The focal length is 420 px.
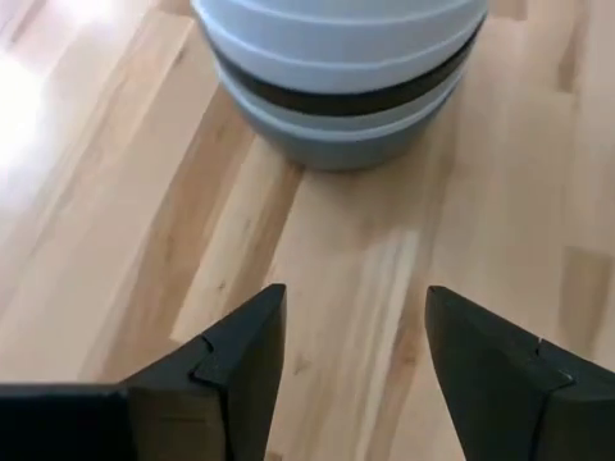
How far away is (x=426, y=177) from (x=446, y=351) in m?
0.206

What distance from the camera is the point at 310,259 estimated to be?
0.868 ft

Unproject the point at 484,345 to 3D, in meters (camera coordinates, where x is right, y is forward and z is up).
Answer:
(0.033, 0.075, -0.021)

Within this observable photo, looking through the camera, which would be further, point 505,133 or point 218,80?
point 218,80

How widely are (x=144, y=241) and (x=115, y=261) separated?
0.070 feet

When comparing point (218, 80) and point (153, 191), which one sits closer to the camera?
point (153, 191)

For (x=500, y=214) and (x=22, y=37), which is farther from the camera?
(x=22, y=37)

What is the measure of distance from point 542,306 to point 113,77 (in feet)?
1.128

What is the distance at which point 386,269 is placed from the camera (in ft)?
0.851

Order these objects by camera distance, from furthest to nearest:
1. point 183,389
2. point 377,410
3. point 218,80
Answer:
1. point 218,80
2. point 377,410
3. point 183,389

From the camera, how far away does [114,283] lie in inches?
10.45

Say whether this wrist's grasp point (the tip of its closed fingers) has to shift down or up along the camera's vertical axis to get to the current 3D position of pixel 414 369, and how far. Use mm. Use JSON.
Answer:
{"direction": "down", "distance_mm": 61}

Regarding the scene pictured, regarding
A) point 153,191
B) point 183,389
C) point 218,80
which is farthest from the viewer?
point 218,80

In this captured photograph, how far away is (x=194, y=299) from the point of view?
0.259 metres

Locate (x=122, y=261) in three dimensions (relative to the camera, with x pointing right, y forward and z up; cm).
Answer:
(-11.8, 27.0, -2.0)

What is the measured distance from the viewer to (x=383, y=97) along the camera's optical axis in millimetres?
198

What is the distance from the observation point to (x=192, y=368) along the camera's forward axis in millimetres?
64

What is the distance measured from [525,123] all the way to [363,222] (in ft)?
0.469

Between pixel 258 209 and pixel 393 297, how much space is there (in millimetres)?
105

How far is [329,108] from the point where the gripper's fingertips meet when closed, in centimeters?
12.4

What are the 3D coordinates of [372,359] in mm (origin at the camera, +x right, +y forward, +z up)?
(38, 240, -75)

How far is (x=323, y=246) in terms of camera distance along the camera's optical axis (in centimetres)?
26.7

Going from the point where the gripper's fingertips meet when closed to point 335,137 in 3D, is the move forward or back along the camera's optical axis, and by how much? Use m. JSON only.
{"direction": "forward", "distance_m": 0.117}

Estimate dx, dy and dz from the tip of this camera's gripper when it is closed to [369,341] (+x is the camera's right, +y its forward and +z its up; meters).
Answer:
(0.022, 0.135, -0.046)

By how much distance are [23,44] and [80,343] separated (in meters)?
0.251

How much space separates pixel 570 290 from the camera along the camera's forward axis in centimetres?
24.8

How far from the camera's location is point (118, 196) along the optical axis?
28.7 cm
